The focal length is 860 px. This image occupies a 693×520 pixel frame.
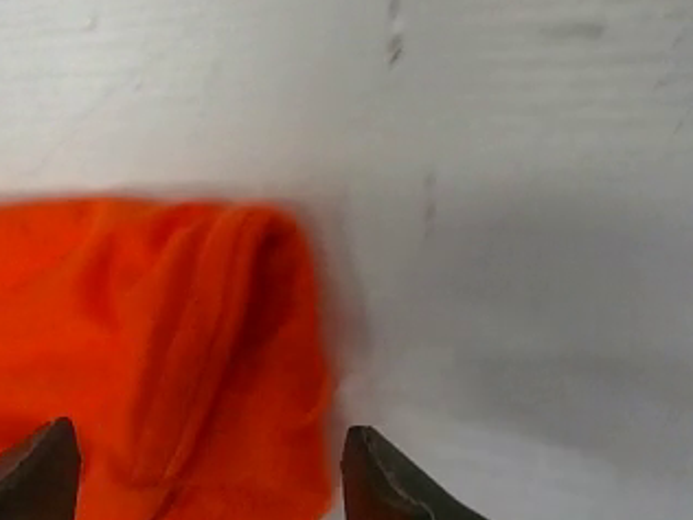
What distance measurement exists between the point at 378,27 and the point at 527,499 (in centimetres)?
9.7

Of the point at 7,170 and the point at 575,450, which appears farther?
the point at 7,170

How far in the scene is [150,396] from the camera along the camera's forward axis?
18.1 cm

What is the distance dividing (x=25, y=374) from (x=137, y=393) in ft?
0.125

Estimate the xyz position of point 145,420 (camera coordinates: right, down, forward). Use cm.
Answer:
(-4.4, 3.5, 18.2)

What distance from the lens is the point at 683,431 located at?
161mm

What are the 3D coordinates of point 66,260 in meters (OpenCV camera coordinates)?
(-0.065, 0.000, 0.195)

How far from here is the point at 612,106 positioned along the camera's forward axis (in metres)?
0.155

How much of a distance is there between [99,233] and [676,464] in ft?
0.418

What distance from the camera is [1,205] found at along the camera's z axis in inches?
8.19

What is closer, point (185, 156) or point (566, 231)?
point (566, 231)

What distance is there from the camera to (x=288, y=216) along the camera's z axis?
0.179m

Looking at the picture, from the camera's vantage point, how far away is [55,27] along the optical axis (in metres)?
0.193

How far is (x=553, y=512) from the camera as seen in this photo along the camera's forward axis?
0.173m

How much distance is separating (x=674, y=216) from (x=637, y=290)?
0.57 inches

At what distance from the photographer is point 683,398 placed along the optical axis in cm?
16.0

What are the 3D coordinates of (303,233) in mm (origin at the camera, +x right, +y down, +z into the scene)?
(-9, -5, 182)

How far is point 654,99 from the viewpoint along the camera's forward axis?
15.2 centimetres

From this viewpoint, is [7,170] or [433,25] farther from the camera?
[7,170]

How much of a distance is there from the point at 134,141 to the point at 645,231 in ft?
0.353

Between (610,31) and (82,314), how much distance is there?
0.400 feet
